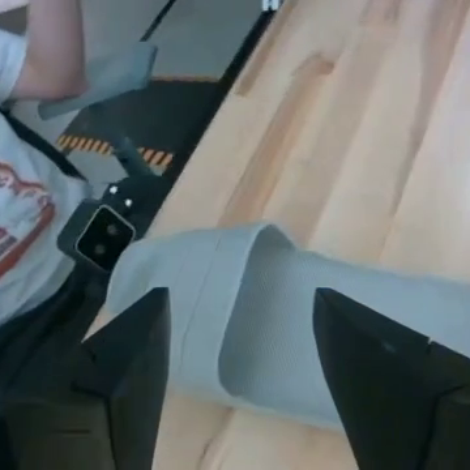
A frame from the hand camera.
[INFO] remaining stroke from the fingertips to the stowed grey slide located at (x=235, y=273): 9.7 centimeters
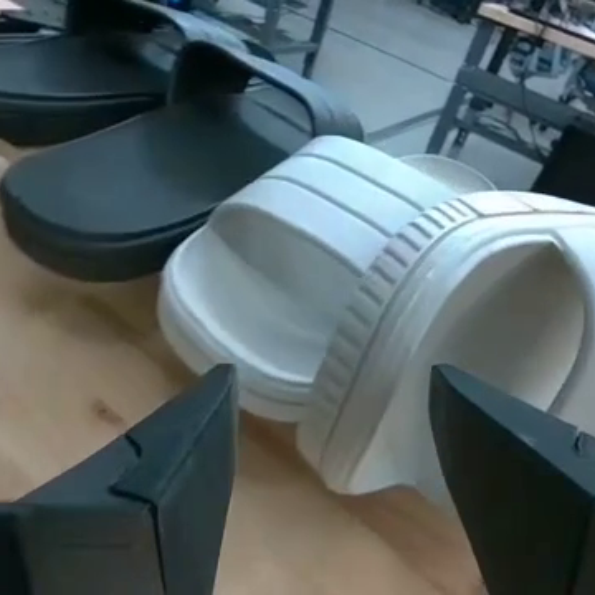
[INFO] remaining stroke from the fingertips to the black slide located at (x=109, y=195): 14.3 centimeters
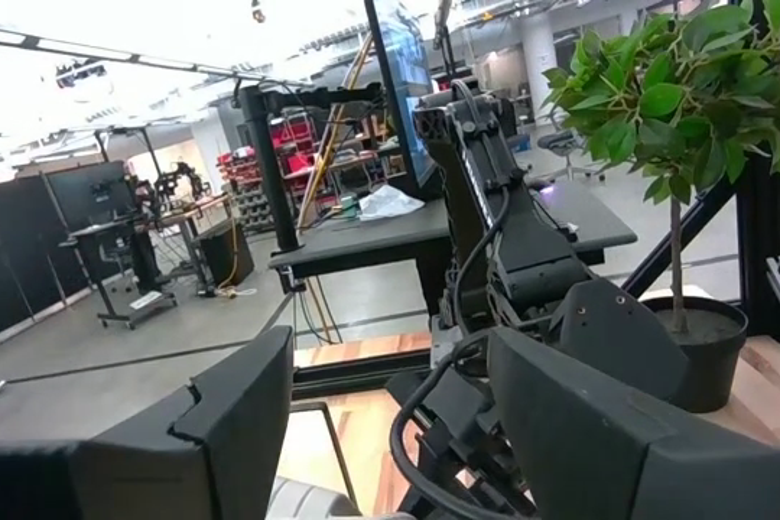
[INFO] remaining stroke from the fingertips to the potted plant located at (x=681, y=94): 32.4 centimeters
